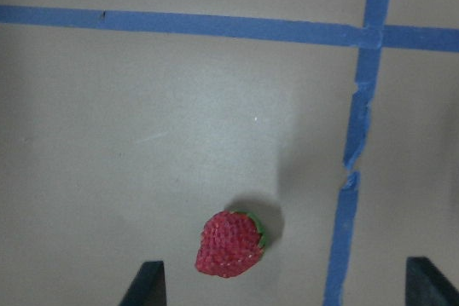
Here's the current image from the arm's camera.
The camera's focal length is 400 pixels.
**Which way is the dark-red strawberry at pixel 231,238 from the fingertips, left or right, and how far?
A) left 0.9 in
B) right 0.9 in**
A

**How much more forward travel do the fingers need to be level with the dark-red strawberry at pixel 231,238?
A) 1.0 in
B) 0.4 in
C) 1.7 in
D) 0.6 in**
A

